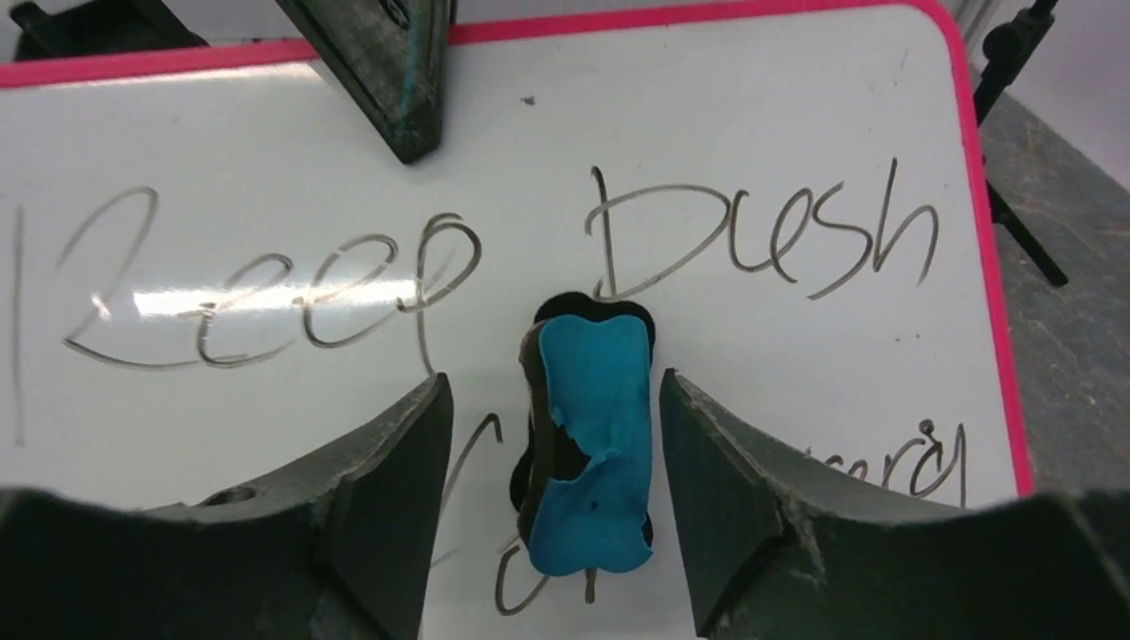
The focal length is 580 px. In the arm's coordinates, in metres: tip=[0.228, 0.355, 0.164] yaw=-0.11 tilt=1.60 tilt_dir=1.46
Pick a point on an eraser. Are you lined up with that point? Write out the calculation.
Eraser: pixel (594, 440)
Spot straight below the gripper: (554, 404)
Error right in the picture ≈ 0.012 m
Error up in the picture ≈ -0.007 m
Picture right, in the arm's axes = (cos(yaw), sin(yaw)) = (cos(-0.11), sin(-0.11)) = (0.994, -0.110)
Picture up, in the arm's axes = (-sin(yaw), cos(yaw)) = (0.110, 0.994)
Move = error right × picture right + error up × picture up = 0.012 × (0.994, -0.110) + (-0.007) × (0.110, 0.994) = (0.011, -0.008) m
Target = tip + move = (0.228, 0.355) + (0.011, -0.008) = (0.239, 0.347) m
Length of the move = √(0.011² + (-0.008)²) = 0.014 m
Lined up (within 0.02 m)? 0.014 < 0.02, so yes
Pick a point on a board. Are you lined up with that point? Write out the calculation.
Board: pixel (773, 119)
Spot straight below the gripper: (554, 404)
Error right in the picture ≈ 0.074 m
Error up in the picture ≈ 0.097 m
Picture right, in the arm's axes = (cos(yaw), sin(yaw)) = (cos(-0.11), sin(-0.11)) = (0.994, -0.110)
Picture up, in the arm's axes = (-sin(yaw), cos(yaw)) = (0.110, 0.994)
Move = error right × picture right + error up × picture up = 0.074 × (0.994, -0.110) + 0.097 × (0.110, 0.994) = (0.084, 0.088) m
Target = tip + move = (0.228, 0.355) + (0.084, 0.088) = (0.312, 0.443) m
Length of the move = √(0.084² + 0.088²) = 0.122 m
Lined up (within 0.02 m)? 0.122 ≥ 0.02, so no
